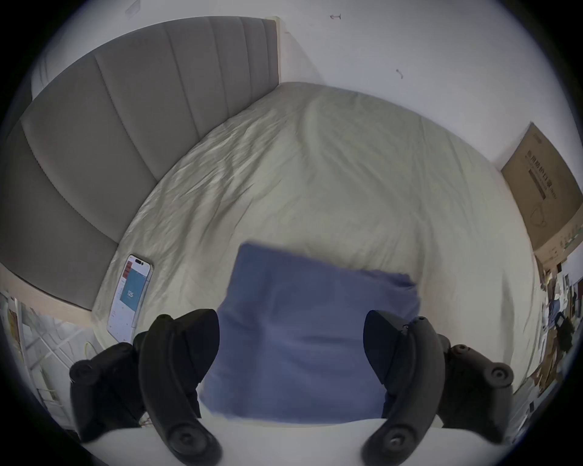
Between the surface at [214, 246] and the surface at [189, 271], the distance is 5 centimetres.
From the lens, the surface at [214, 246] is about 24 centimetres away.
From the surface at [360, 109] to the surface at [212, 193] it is 59 centimetres.
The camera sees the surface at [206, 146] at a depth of 37 centimetres.
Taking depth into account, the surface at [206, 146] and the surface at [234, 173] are 16 centimetres apart.
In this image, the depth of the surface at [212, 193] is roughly 29 centimetres.
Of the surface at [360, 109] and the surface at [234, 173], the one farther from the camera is the surface at [360, 109].
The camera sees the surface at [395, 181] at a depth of 31 centimetres.
